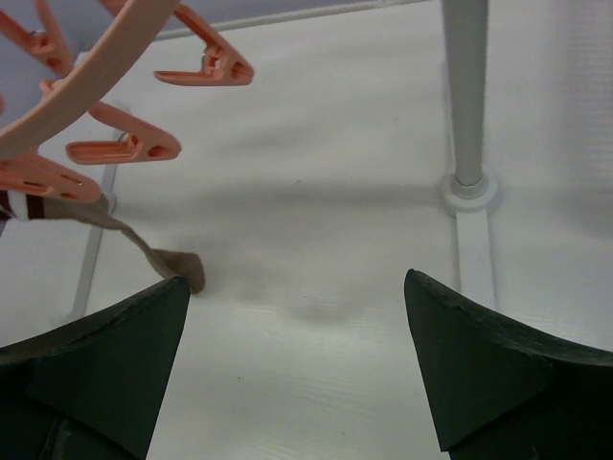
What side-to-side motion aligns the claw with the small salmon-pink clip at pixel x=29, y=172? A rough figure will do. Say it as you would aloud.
Left by one hundred sixty-two millimetres.

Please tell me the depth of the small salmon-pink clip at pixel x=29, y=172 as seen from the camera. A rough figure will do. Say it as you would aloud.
Two hundred twenty-five millimetres.

